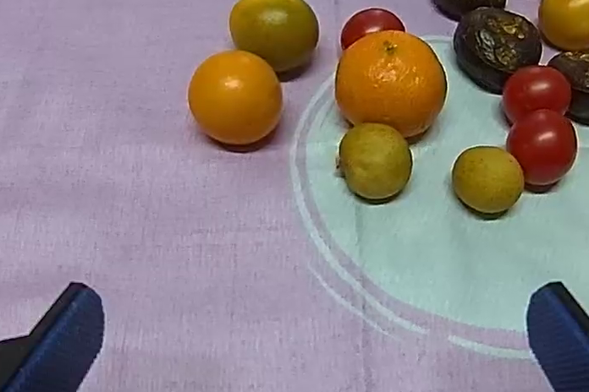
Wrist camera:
[INFO] lens-to-red fruit at <541, 140> distance (millimetres): 189
[INFO] the orange at <390, 75> span across (millimetres): 45
[INFO] line length the red fruit at <541, 140> to the orange at <390, 75> (millimetres): 65
